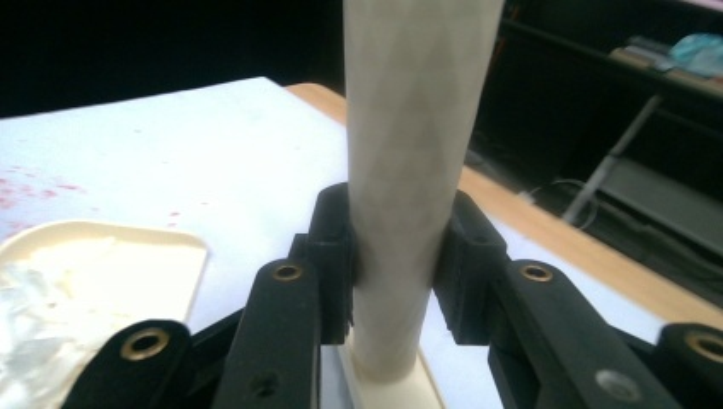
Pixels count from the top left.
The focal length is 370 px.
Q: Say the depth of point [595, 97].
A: 138.0 centimeters.
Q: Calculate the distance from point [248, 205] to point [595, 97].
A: 150.4 centimeters.
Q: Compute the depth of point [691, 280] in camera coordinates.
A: 150.7 centimeters.
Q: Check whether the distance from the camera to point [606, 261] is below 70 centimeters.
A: Yes.
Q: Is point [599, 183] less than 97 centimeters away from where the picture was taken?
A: No.
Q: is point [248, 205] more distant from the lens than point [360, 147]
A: Yes.
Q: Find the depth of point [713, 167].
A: 118.0 centimeters.
